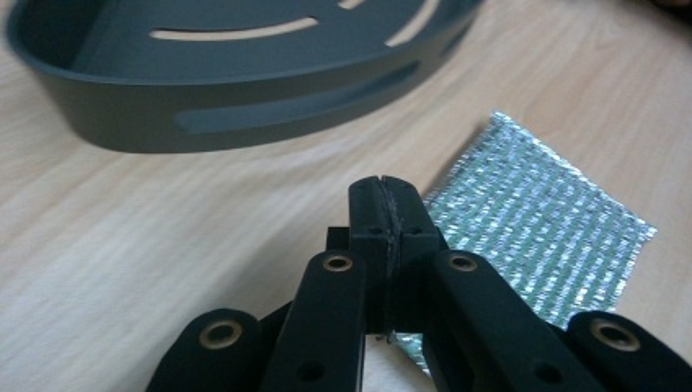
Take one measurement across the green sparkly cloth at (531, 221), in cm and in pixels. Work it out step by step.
Actual size ≈ 8.6 cm
Edges: (456, 163), (621, 291)
Apparent size = √((621 − 456)² + (291 − 163)²) = 209 px
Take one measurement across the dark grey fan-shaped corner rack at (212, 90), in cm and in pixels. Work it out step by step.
Actual size ≈ 16.2 cm
Edges: (38, 75), (426, 75)
Apparent size = 426 − 38 = 388 px
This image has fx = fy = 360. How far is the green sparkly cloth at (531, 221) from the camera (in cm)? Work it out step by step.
Distance from the camera = focal length × actual size ÷ apparent size = 360 × 8.6 ÷ 209 = 14.8 cm
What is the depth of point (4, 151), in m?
0.136
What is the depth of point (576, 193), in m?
0.165
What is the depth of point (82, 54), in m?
0.156
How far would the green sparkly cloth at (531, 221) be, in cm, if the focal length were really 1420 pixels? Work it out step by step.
Distance from the camera = focal length × actual size ÷ apparent size = 1420 × 8.6 ÷ 209 = 58.4 cm
